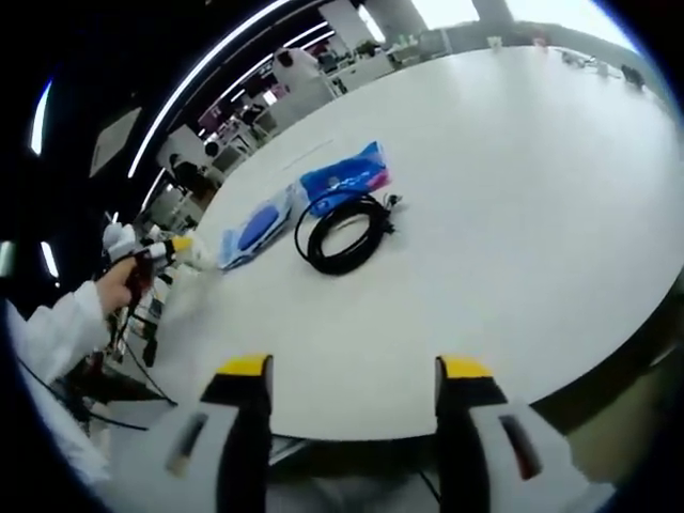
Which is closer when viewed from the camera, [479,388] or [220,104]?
[479,388]

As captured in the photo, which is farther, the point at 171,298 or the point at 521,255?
the point at 171,298

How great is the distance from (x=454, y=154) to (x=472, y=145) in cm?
3.3

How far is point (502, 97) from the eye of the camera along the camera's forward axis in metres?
0.274

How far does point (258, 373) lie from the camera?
0.281ft

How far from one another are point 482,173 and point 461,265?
4.89 inches

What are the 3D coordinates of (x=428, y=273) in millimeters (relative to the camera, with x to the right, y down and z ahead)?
(66, 11, 186)

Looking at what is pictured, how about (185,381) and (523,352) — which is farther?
(185,381)

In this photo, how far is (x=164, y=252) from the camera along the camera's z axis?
295 millimetres

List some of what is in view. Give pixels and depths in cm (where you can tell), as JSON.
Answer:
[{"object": "coiled black cable", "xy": [342, 230]}, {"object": "blue packet", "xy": [343, 171], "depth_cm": 32.0}]

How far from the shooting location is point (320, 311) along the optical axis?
0.732ft

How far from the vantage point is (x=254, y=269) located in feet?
1.097

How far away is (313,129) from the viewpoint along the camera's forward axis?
66.0cm

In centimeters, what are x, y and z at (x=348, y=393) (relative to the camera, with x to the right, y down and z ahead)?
(-0.3, 10.9, 15.9)

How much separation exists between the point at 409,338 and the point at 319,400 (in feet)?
0.317

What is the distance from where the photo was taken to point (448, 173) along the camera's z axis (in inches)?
9.36

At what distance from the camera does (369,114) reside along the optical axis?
489 mm

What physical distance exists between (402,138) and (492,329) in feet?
1.080
